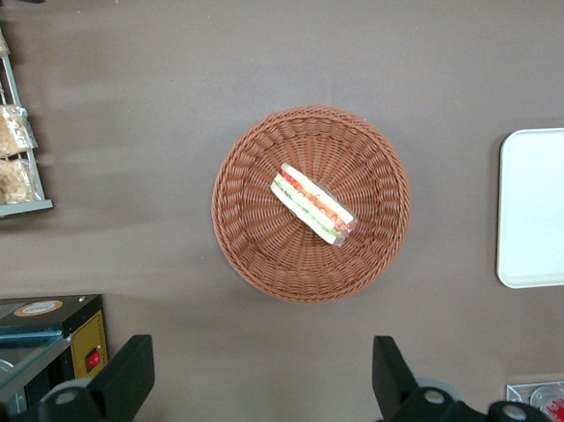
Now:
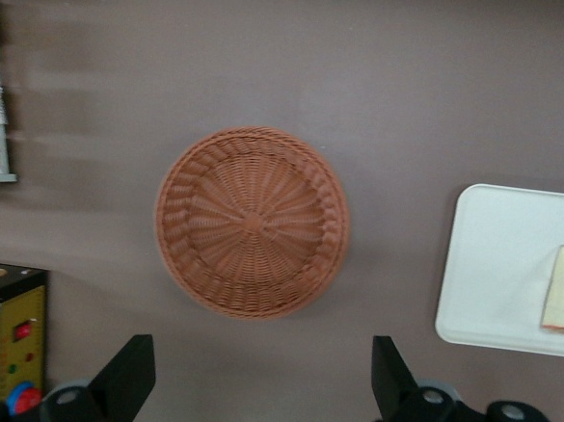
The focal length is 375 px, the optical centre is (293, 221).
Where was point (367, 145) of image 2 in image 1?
[408, 110]
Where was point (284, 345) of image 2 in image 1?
[356, 322]
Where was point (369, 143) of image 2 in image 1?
[409, 107]
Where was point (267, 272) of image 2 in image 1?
[330, 252]
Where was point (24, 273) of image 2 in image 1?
[81, 300]
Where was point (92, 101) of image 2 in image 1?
[120, 110]
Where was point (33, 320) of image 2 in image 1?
[98, 347]
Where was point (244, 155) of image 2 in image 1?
[290, 139]
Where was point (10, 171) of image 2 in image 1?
[45, 196]
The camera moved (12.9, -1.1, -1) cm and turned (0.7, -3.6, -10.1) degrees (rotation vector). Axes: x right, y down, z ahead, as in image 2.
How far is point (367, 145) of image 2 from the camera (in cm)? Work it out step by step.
Same point in image 1: (408, 110)
Lens distortion: small
Without the rotation = (408, 110) rotated by (-0.7, 3.6, 10.1) degrees = (452, 137)
Disparity in x = 452 - 367 = 85 px
Pixels from centre = 452 - 293 = 159 px
Depth = (focal length * move right - pixels from centre * move ahead) / disparity = (375 * 12.9 - 159 * (-1)) / 85 = (4837.5 - (-159)) / 85 = 4996.5 / 85 = 58.8 cm
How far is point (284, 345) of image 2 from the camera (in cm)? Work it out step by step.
Same point in image 1: (356, 322)
Lens distortion: small
Without the rotation = (356, 322) rotated by (-0.7, 3.6, 10.1) degrees = (361, 340)
Disparity in x = 361 - 284 = 77 px
Pixels from centre = 361 - 293 = 68 px
Depth = (focal length * move right - pixels from centre * move ahead) / disparity = (375 * 12.9 - 68 * (-1)) / 77 = (4837.5 - (-68)) / 77 = 4905.5 / 77 = 63.7 cm
